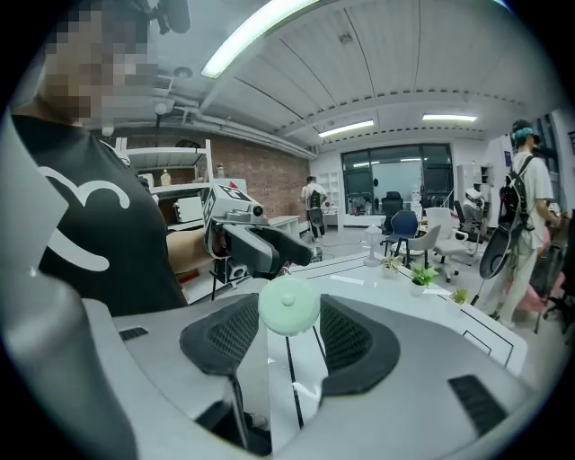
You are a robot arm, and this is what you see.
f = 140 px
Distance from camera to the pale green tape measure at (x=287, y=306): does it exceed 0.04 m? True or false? True.
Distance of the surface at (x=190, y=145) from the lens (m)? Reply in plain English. Looks like 1.26 m.
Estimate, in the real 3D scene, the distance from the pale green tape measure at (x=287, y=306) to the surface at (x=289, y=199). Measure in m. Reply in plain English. 3.93 m
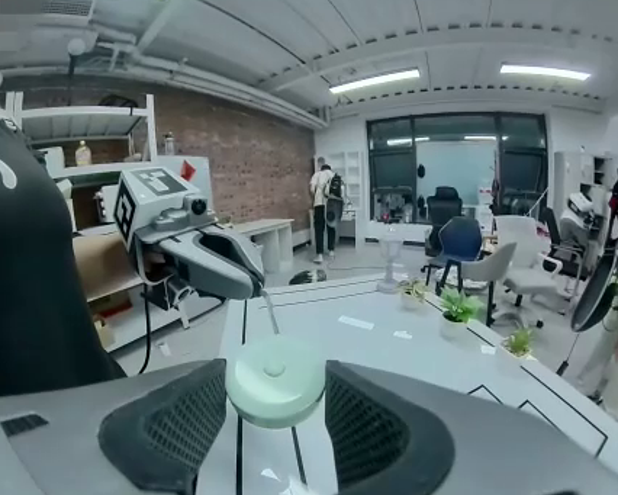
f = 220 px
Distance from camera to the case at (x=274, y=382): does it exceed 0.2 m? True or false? False.
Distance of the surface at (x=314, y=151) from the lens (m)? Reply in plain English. Looks like 4.86 m.
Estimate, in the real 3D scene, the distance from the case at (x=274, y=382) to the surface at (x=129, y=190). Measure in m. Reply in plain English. 0.21 m
